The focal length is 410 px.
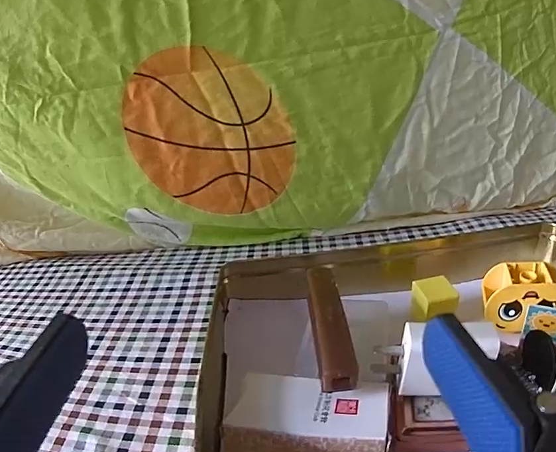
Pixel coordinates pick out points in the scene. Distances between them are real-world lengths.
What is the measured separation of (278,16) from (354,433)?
31.9cm

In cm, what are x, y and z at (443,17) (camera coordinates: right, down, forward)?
(16.6, -20.1, 33.7)

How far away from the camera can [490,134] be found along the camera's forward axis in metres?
0.385

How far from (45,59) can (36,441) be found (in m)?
0.347

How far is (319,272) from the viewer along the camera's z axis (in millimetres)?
261

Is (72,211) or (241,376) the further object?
(72,211)

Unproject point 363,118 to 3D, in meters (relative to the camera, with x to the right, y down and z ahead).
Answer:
(0.081, -0.099, 0.363)

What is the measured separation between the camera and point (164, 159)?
1.155 ft

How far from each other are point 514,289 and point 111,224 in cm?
37.1

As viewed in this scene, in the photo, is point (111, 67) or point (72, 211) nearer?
point (111, 67)

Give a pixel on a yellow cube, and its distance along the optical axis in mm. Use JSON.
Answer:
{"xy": [433, 297], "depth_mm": 257}

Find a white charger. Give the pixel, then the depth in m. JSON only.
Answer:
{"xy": [411, 355], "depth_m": 0.177}

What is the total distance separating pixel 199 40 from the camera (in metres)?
0.319

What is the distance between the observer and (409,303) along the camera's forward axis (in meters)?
0.293

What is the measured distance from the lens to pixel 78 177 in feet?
1.170

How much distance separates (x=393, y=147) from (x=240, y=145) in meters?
0.149

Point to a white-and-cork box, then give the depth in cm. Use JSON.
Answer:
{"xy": [304, 421], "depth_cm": 17.2}

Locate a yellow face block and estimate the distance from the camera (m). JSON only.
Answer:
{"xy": [520, 289], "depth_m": 0.226}

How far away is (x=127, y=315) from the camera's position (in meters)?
0.319

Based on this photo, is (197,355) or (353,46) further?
(353,46)

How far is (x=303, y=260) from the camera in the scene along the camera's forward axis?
0.957 ft

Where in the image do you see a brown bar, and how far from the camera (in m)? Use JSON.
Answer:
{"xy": [331, 338], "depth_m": 0.203}
